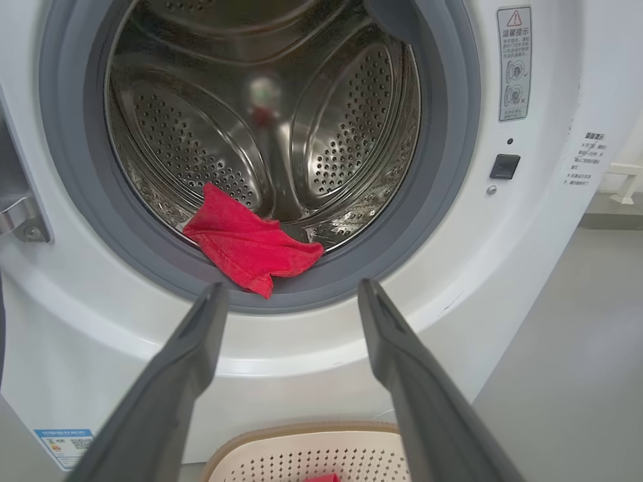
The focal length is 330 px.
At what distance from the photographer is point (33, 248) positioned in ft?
0.833

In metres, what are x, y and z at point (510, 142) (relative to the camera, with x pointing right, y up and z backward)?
(0.159, 0.082, -0.285)

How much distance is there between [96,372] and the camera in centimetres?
31.6

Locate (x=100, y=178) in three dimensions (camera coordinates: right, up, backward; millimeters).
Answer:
(-175, 50, -251)

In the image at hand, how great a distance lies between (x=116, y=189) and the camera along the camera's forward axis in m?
0.271

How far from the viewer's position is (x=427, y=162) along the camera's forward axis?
314mm

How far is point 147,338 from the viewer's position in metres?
0.323

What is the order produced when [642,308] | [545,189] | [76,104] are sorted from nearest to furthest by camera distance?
[76,104] < [545,189] < [642,308]

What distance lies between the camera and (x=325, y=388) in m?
0.406

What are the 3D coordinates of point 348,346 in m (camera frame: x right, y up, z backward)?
(0.032, -0.126, -0.385)

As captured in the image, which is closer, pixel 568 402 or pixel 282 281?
pixel 282 281

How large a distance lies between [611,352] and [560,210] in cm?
82.2

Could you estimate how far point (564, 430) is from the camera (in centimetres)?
62.7

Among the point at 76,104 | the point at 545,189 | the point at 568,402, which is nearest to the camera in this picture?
the point at 76,104

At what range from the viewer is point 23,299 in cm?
26.5

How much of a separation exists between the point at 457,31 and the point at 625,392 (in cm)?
92.0

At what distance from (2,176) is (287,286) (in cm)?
25.2

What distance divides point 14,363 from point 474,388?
0.529 meters

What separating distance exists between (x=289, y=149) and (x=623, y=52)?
43.9 cm

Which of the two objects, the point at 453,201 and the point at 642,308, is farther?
the point at 642,308

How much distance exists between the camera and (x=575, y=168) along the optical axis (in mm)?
291

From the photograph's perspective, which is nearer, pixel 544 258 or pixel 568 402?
pixel 544 258

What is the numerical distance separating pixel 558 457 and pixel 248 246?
2.203 feet
